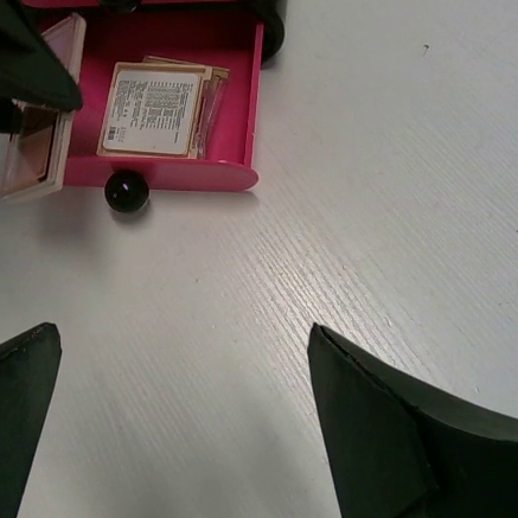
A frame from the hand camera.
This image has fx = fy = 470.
> Do you need to move left to be aligned with the held palette at pixel column 36, row 154? (Y/N)
Y
> Relative to the gripper, how far over to the left or right is the black round knob at pixel column 126, row 192 in centimetres?
4.7 to the left
> How far ahead of your fingertips is the held palette at pixel column 36, row 154, counting only the way the gripper faces in centimetres? Digits only.
13.2
> What's the distance from my viewpoint to the black round knob at pixel column 126, row 192 in centimetres? Digits only.
31.3
